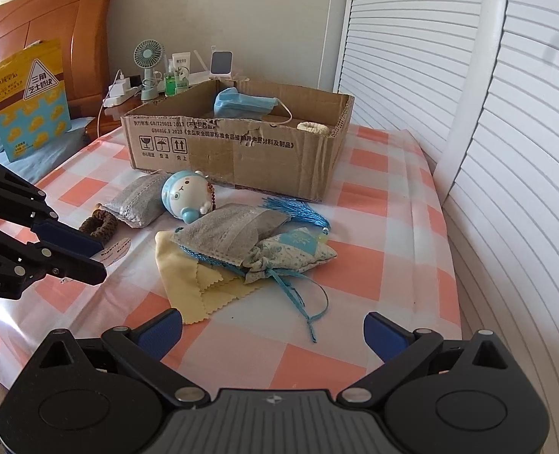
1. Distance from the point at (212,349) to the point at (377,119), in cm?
About 72.0 centimetres, straight-line.
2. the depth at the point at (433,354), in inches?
2.8 inches from the camera.
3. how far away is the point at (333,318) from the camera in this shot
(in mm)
I'd say 190 millimetres.
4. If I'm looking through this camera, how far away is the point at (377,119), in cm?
69.8 centimetres, roughly.
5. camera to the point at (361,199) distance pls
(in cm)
Estimated at 31.0 centimetres.
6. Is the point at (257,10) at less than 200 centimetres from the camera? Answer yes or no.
Yes.
